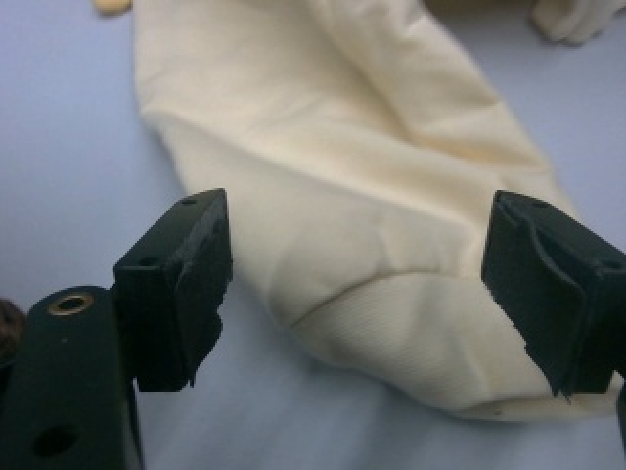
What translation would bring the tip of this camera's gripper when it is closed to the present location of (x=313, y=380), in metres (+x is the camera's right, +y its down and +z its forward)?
(-0.008, 0.049, 0.023)

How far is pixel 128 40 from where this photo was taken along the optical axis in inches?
9.46

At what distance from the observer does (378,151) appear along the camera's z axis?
5.98 inches

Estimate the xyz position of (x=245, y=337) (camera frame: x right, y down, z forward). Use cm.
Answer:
(-2.2, 3.4, 14.0)

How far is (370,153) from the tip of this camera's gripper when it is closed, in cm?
5.2

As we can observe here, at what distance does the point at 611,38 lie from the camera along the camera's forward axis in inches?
8.15

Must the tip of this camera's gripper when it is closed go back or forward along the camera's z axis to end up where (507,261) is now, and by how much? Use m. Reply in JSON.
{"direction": "back", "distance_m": 0.018}

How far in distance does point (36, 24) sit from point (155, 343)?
0.272m

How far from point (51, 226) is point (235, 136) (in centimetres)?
8.2

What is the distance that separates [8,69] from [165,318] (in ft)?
0.783

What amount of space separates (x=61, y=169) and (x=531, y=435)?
0.205 m

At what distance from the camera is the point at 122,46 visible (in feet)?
0.782

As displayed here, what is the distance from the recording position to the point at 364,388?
127 millimetres

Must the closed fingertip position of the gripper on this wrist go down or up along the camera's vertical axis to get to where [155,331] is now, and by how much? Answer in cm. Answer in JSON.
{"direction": "down", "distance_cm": 2.1}

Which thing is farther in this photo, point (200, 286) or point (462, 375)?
point (462, 375)

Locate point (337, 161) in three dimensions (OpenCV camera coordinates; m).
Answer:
(0.009, -0.027, 0.155)

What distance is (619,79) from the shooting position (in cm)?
19.0

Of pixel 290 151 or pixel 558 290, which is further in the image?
pixel 290 151

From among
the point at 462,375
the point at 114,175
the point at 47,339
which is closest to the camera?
the point at 47,339

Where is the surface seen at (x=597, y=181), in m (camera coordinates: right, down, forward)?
(0.111, -0.021, 0.160)

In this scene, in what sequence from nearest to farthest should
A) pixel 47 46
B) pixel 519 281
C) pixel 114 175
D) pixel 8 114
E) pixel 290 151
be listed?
pixel 519 281, pixel 290 151, pixel 114 175, pixel 8 114, pixel 47 46

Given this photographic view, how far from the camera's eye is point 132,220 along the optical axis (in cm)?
17.1

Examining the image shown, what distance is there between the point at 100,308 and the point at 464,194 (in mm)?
110

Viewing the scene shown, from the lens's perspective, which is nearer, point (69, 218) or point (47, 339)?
point (47, 339)

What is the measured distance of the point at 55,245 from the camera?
0.548 feet

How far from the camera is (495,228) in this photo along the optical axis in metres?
0.093

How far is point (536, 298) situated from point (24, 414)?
82mm
